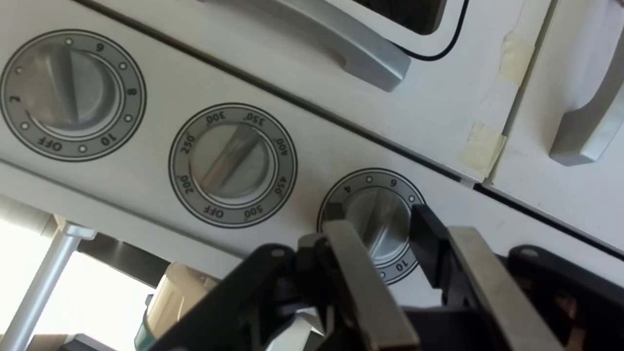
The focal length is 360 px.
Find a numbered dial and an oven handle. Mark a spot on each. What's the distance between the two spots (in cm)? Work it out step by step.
Numbered dial: at (232, 157), depth ≈ 15.0 cm
Oven handle: at (378, 62), depth ≈ 15.2 cm
Gap across the image ≈ 7.3 cm
Depth gap = 15.2 − 15.0 = 0.2 cm
Straight-line distance = √(gap across the image² + depth gap²) = √(7.3² + 0.2²) = 7.3 cm
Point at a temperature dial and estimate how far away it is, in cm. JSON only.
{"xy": [373, 195], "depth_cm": 17.0}
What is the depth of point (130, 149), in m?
0.154
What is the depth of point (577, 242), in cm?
19.0
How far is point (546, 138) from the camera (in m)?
0.185
